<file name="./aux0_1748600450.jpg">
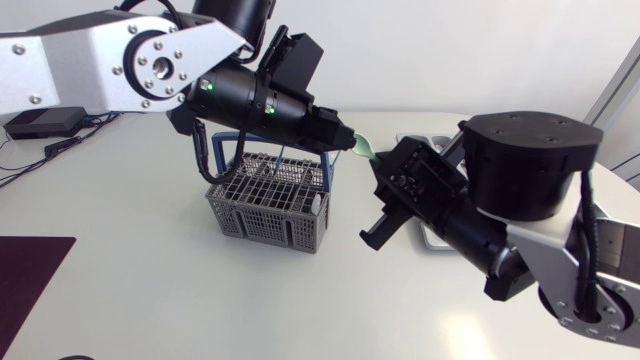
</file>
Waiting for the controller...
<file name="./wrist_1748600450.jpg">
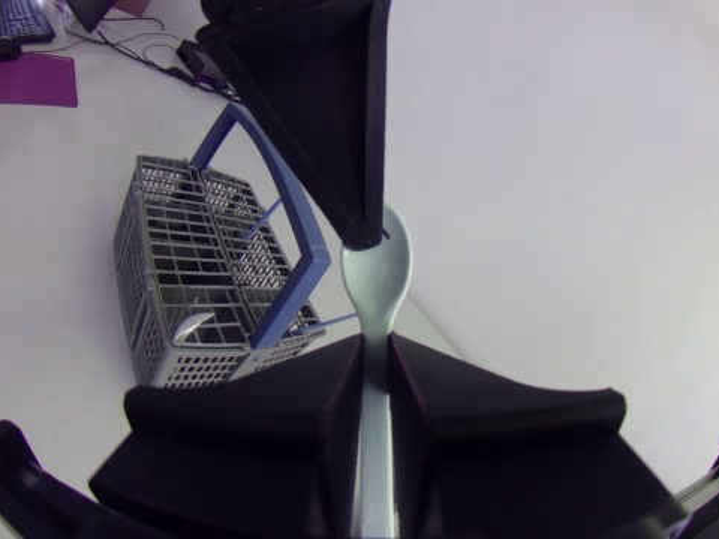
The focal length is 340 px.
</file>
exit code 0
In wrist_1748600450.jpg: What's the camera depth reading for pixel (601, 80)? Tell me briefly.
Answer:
Looks like 0.486 m.
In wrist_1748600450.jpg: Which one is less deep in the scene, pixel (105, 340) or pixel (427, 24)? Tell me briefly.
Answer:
That would be pixel (105, 340).
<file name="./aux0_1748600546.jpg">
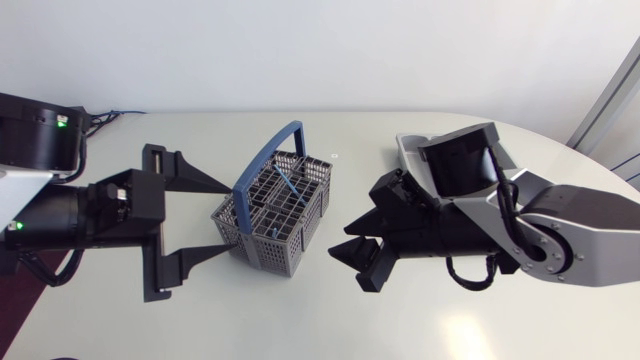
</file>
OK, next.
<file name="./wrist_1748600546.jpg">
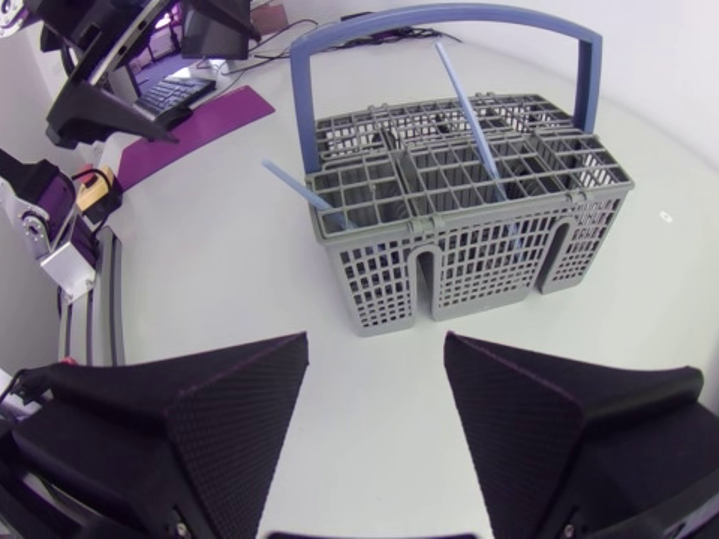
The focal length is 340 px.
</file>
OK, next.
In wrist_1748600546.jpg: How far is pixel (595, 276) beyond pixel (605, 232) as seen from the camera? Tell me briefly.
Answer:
Around 0.061 m deeper.
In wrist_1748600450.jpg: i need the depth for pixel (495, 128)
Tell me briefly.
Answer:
Approximately 0.622 m.
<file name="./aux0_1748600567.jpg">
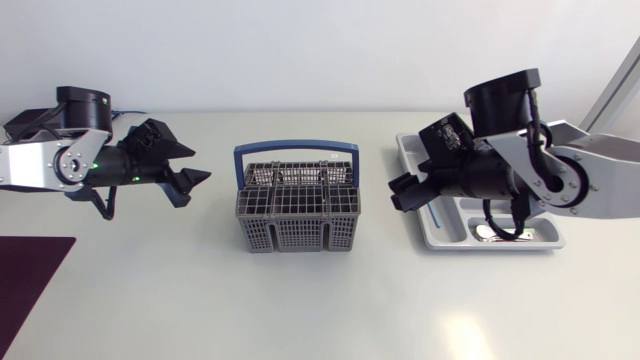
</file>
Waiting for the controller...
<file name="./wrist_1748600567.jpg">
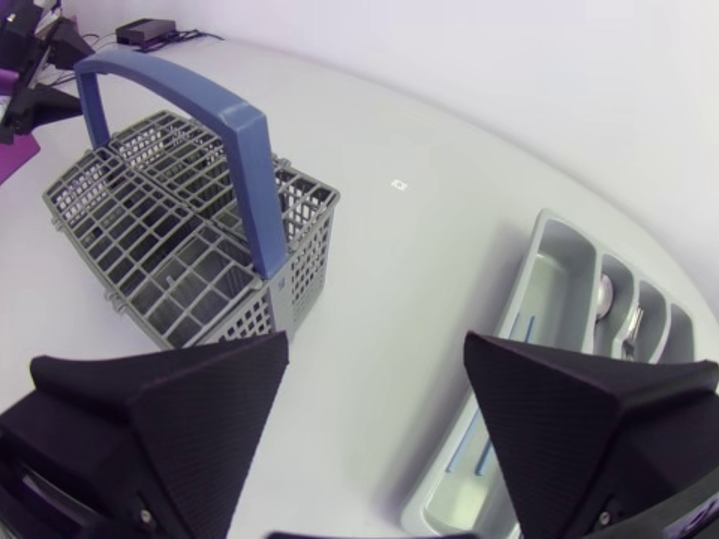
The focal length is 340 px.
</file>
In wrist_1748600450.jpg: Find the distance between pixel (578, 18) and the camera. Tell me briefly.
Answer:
Roughly 0.470 m.
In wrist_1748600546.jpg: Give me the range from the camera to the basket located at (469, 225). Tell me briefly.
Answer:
Roughly 0.186 m from the viewpoint.
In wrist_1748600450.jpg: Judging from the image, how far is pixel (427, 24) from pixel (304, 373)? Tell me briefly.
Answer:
0.844 m or so.
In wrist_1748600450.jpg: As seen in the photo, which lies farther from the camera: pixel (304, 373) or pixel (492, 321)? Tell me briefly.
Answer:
Pixel (492, 321) sits farther back.
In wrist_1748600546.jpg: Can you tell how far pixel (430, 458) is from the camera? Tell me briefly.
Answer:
0.206 m, roughly.
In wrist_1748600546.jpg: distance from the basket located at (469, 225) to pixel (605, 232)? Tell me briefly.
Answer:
About 0.124 m.
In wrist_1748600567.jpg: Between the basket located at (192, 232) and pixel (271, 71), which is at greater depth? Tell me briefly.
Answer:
Farther: pixel (271, 71)
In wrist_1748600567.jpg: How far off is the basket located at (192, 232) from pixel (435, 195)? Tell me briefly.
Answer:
Roughly 0.316 m in a straight line.
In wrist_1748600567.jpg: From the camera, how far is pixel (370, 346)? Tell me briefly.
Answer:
Its depth is about 0.292 m.
